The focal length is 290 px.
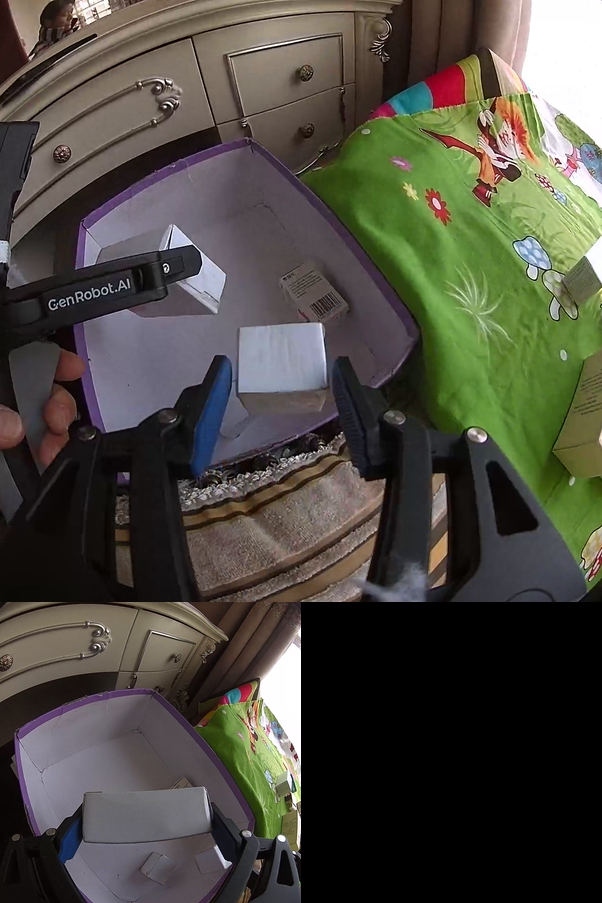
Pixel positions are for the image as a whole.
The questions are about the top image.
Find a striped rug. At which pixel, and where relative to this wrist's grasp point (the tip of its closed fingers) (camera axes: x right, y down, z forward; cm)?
(278, 510), offset (-0.1, 7.0, -2.2)

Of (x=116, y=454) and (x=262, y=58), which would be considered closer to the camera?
(x=116, y=454)

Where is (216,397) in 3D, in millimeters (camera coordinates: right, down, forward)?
(-29, 34, 93)

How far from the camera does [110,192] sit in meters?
0.354

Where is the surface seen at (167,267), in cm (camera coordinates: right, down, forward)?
(-6.9, -1.7, 13.4)

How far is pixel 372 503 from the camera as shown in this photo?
0.370 feet

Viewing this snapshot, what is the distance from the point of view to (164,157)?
35.9 centimetres

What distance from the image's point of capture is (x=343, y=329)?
281 mm

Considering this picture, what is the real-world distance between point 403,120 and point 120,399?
1.353ft

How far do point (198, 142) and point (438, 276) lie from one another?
1.248ft

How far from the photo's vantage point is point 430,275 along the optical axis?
0.194 meters

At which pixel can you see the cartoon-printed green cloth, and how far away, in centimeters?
(464,288), 19.6 centimeters

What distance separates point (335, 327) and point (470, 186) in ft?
0.700

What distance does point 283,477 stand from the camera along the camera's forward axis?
0.133 meters

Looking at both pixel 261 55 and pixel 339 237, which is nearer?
pixel 339 237

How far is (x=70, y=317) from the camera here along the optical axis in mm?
80

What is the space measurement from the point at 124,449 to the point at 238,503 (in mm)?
82

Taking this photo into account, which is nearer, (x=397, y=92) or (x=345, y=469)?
(x=345, y=469)

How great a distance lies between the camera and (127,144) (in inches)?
12.11
